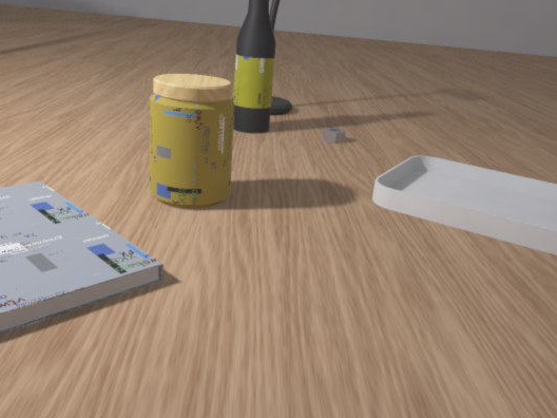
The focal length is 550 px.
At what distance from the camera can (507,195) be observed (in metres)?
0.67

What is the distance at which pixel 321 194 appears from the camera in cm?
62.8

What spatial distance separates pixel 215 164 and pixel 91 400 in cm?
29.3

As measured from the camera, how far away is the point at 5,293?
0.35 metres

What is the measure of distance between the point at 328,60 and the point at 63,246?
1698 mm

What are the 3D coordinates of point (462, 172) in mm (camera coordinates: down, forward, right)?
(-48, 722, 243)

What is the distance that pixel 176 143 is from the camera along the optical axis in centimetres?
52.7

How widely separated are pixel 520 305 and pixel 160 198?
344 mm

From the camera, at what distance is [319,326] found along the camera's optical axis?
14.78 inches

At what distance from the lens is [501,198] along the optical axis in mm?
661

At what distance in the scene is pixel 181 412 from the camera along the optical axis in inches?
11.41

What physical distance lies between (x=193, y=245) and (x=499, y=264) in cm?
27.4

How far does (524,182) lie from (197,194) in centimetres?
41.3

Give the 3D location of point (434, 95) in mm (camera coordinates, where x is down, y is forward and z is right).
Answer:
(-295, 1425, 404)

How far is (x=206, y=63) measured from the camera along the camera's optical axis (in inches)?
63.06

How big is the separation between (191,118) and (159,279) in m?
0.17

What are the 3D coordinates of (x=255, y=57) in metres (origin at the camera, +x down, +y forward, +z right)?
(-0.226, 0.828, -0.034)

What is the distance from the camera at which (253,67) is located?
32.81 inches
